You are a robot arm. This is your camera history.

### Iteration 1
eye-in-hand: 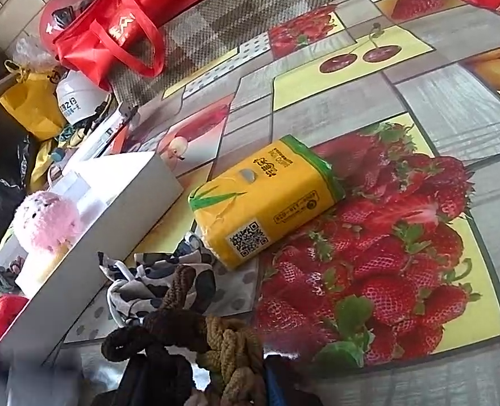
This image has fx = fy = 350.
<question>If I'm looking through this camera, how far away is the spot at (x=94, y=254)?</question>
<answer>9.3 in</answer>
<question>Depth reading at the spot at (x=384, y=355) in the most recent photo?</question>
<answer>4.2 in</answer>

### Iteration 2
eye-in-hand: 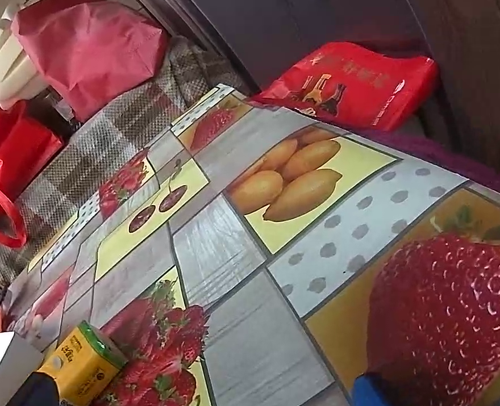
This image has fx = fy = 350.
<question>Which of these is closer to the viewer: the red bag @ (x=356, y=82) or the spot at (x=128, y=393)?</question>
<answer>The spot at (x=128, y=393)</answer>
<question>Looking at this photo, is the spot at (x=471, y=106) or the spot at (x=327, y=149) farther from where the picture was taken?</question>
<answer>The spot at (x=471, y=106)</answer>
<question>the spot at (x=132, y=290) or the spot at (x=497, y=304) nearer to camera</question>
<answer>The spot at (x=497, y=304)</answer>

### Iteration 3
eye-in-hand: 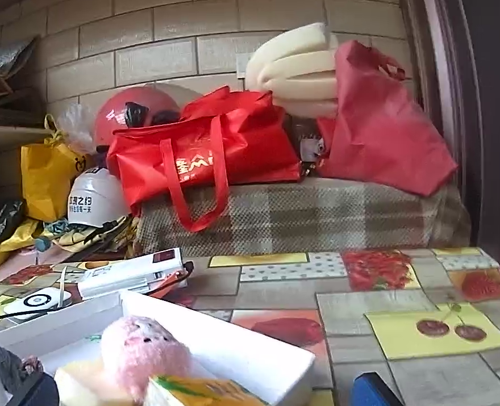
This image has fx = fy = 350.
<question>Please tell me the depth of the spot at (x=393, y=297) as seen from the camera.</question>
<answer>16.5 in</answer>
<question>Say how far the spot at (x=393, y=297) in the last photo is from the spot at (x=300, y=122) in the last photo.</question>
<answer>21.9 in</answer>
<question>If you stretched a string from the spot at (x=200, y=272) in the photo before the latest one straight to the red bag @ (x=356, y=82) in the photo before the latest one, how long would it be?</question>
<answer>17.9 in</answer>
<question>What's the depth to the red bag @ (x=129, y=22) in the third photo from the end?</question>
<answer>24.8 in</answer>
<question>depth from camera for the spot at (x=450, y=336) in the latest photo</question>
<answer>12.2 in</answer>
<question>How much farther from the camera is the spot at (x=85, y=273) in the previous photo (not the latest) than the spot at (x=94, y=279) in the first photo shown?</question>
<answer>5.3 in</answer>
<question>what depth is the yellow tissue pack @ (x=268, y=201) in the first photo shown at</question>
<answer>6.6 in</answer>
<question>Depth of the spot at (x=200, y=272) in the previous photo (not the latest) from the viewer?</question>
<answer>8.9 in</answer>
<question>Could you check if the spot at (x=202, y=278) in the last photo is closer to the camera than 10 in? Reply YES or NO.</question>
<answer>NO</answer>
